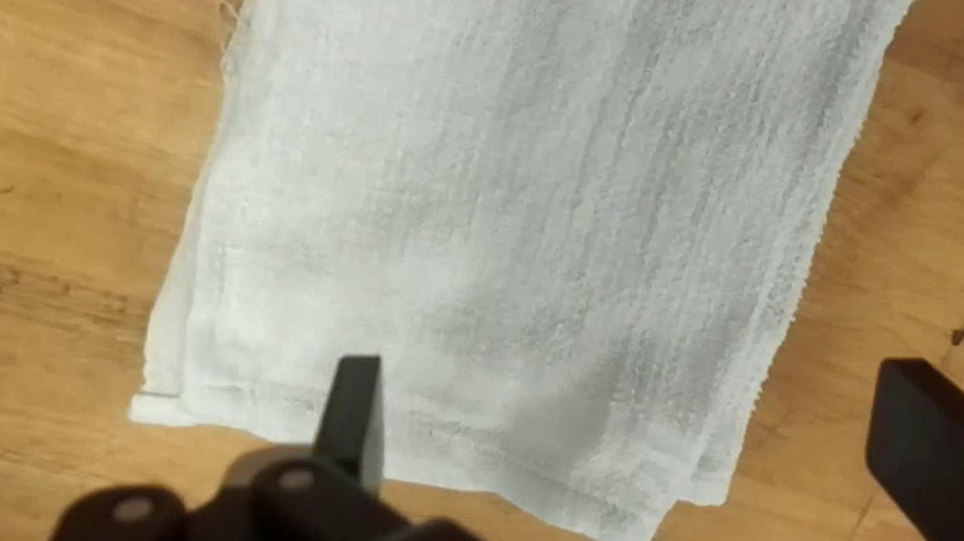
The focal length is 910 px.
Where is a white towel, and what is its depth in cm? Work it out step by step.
Location: (556, 54)
Endpoints: (223, 103), (809, 259)
Size in pixels = √((809 − 223)² + (259 − 103)²) = 606 px
Physical size ≈ 19.8 cm
Distance from the camera = focal length × physical size ÷ size in pixels = 910 × 19.8 ÷ 606 = 29.7 cm
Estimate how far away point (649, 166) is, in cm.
29.7
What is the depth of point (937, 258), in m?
0.315
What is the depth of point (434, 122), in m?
0.291
